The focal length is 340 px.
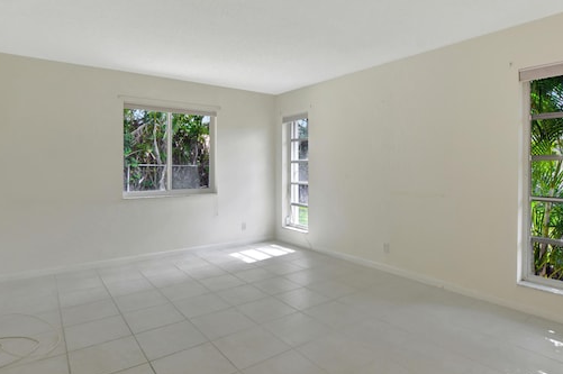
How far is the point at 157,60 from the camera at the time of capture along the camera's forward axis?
4073 millimetres

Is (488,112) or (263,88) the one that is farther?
(263,88)

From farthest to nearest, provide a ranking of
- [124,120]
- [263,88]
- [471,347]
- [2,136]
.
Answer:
[263,88]
[124,120]
[2,136]
[471,347]

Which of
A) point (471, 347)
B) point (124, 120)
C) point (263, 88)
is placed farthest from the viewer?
point (263, 88)

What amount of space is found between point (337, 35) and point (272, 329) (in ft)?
8.95

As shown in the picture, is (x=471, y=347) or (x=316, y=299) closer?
(x=471, y=347)

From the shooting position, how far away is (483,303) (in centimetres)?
332

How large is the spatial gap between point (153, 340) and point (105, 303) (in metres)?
1.00

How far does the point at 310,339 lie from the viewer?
2.65 metres

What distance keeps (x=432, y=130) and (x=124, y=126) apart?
12.9ft

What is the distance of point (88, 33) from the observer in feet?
10.6

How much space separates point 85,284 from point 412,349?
3.36 m

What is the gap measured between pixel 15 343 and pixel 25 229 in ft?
6.09

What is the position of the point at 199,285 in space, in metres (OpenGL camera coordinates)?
(-0.89, -1.07, -3.83)

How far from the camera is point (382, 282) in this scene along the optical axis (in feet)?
12.9

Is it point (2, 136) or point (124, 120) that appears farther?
point (124, 120)

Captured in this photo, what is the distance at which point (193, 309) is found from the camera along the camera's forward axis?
3209 millimetres

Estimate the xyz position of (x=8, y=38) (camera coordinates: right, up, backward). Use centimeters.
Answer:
(-275, 150, -340)

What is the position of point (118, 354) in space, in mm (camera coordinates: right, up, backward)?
(-1129, -1153, -2467)

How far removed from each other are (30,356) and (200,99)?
3788 mm

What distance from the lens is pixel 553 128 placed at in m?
3.02

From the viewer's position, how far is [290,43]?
3.50 meters

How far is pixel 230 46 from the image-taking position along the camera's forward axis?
3.60m
